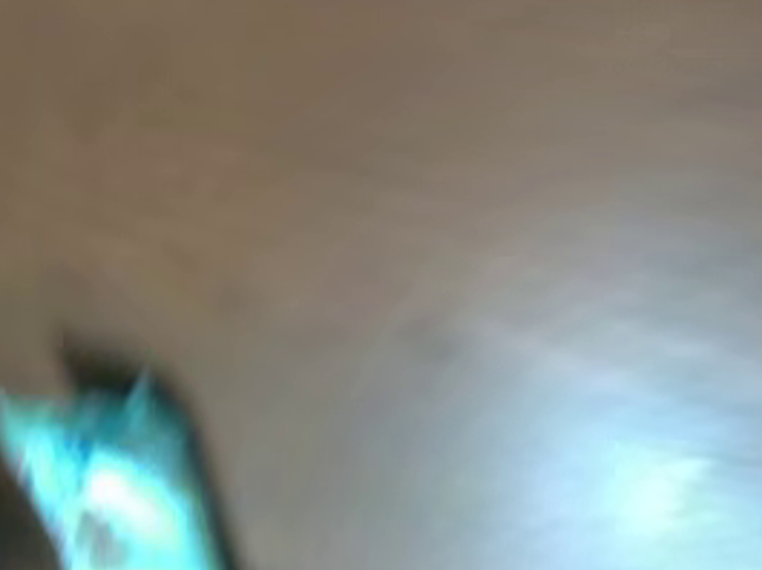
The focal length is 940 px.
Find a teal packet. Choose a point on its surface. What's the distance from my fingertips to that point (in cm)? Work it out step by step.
Where the fingertips would meet: pixel (420, 561), depth ≈ 9.5 cm
Teal packet: pixel (102, 447), depth ≈ 38.1 cm
Forward = object depth − fingertip depth = 38.1 − 9.5 = 28.6 cm
Right of the fingertips ≈ -13.1 cm
Down from the fingertips ≈ 5.9 cm
Straight-line distance = √(forward² + right² + down²) = √(28.6² + (-13.1)² + 5.9²) = 32.0 cm
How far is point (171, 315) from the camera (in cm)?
38.4
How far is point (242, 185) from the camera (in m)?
0.354
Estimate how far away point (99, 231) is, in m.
0.392
